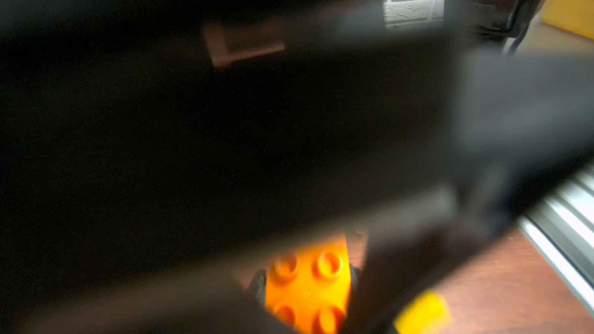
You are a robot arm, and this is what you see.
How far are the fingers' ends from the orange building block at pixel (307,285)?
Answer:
Approximately 0.019 m.
